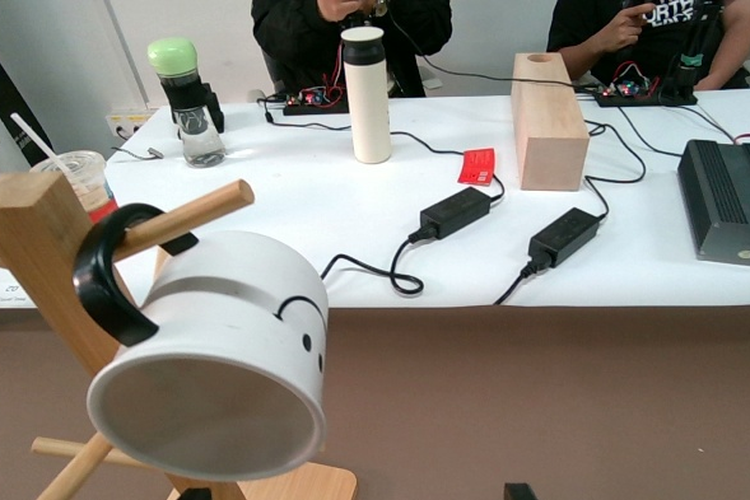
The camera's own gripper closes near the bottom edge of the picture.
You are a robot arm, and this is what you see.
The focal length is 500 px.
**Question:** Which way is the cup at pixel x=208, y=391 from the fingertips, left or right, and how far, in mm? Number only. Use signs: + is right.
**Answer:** -70

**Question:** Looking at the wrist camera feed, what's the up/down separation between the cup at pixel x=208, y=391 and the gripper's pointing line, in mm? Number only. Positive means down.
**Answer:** -23

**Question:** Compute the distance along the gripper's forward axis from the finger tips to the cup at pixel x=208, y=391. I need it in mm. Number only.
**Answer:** 51

